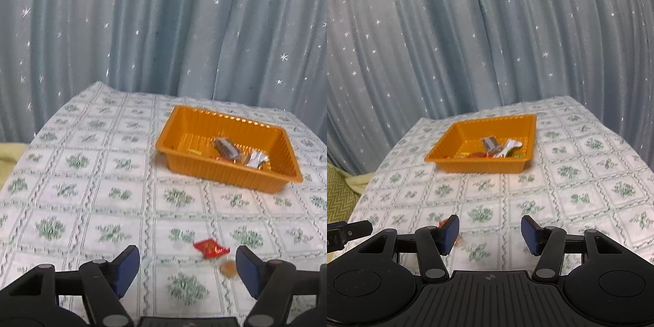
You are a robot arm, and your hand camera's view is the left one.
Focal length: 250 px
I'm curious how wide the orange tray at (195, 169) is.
27.5 cm
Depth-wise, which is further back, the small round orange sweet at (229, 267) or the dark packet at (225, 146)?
the dark packet
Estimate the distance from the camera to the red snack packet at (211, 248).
34.4 cm
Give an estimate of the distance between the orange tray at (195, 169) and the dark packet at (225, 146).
12.2 cm
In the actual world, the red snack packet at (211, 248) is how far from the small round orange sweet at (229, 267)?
3.8 cm
